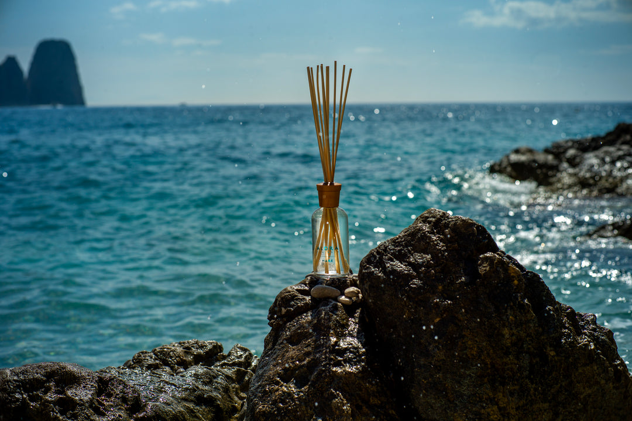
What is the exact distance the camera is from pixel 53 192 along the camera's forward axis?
11.1 metres

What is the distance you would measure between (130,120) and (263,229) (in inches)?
1359

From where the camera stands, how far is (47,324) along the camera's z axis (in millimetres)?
5090

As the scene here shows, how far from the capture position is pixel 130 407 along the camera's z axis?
8.16 feet

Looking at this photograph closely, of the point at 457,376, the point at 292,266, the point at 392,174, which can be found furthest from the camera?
the point at 392,174

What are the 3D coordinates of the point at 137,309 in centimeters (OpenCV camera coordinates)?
(-197, 109, 533)

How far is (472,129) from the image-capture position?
29984 mm

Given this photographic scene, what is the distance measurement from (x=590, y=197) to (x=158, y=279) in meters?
8.86

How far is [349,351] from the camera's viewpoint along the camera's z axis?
7.30ft

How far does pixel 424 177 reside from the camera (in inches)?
505

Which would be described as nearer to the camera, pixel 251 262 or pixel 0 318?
pixel 0 318

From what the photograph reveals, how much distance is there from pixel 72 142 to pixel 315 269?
20.0m

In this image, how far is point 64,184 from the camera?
11.8 metres

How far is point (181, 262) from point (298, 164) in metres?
8.40

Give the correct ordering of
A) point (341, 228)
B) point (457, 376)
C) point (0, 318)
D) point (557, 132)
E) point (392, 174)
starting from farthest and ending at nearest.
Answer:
1. point (557, 132)
2. point (392, 174)
3. point (0, 318)
4. point (341, 228)
5. point (457, 376)

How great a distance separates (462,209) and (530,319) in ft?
25.9

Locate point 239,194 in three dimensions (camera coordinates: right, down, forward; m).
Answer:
(-1.70, -0.35, 10.67)

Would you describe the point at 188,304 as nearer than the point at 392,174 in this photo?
Yes

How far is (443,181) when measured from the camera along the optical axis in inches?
490

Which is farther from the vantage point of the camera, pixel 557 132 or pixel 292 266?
pixel 557 132

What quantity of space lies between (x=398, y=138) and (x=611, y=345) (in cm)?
2126

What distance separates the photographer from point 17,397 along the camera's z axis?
2.26 metres

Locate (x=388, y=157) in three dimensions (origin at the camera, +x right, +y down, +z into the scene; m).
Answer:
(2.49, -1.82, 16.52)
